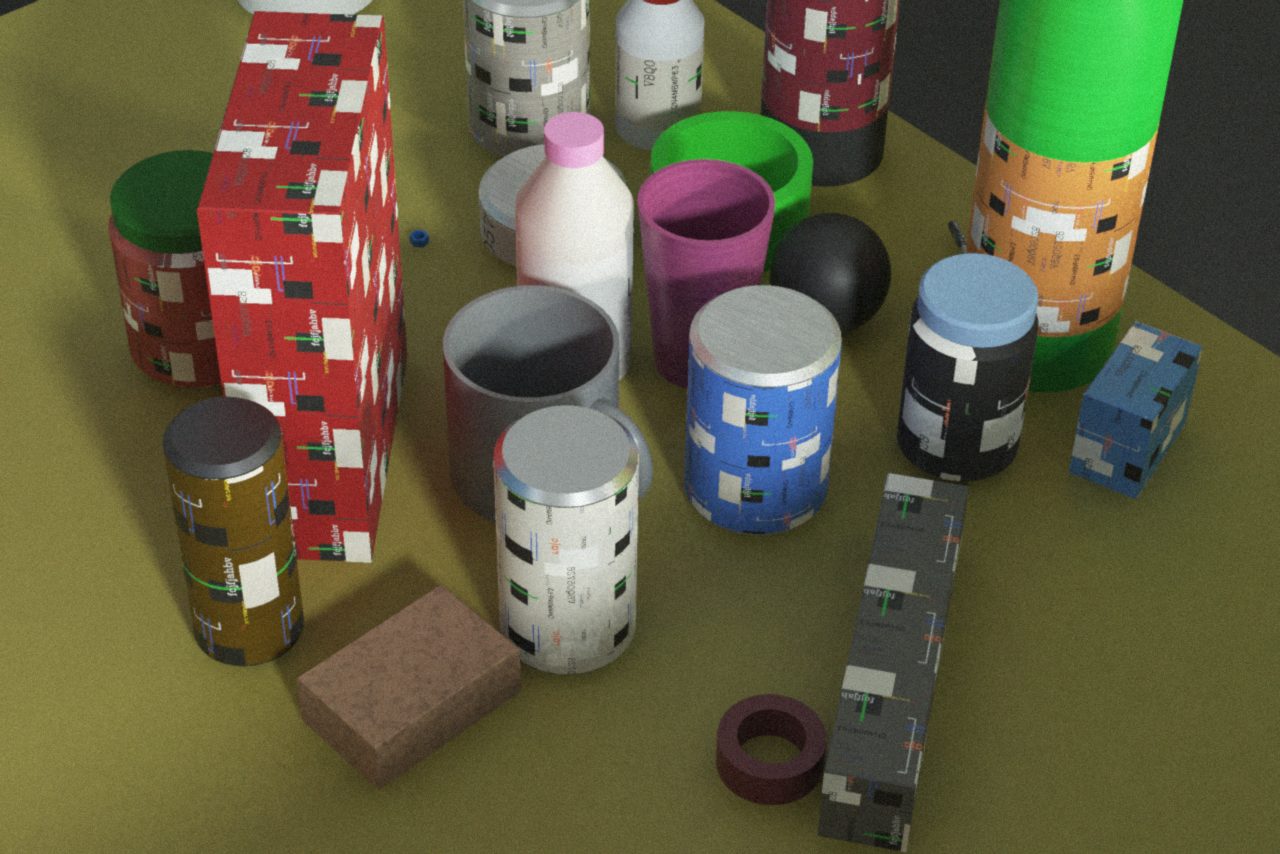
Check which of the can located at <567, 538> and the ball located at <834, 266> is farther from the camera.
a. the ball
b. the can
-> a
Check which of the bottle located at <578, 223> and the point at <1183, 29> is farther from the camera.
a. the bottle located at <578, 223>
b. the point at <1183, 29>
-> b
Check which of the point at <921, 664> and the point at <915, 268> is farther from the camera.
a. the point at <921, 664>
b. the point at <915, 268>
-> b
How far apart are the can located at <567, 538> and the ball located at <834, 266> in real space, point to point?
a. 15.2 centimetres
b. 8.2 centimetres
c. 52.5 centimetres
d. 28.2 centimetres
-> d
